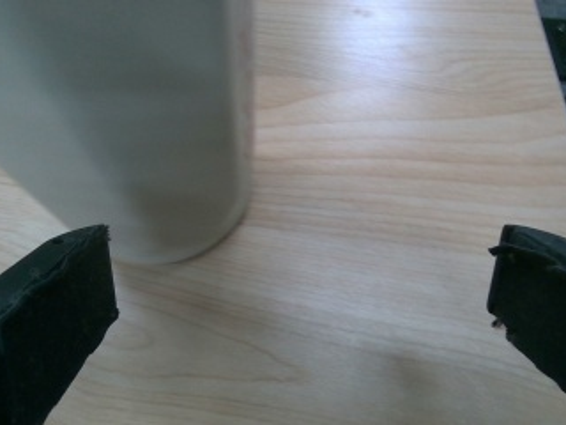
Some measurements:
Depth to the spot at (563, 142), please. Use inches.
About 6.9 inches from the camera.
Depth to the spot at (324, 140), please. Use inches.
About 6.9 inches from the camera.
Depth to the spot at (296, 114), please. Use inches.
About 7.3 inches from the camera.
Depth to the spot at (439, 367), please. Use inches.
About 5.0 inches from the camera.
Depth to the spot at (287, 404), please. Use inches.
About 4.7 inches from the camera.
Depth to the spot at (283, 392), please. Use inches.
About 4.8 inches from the camera.
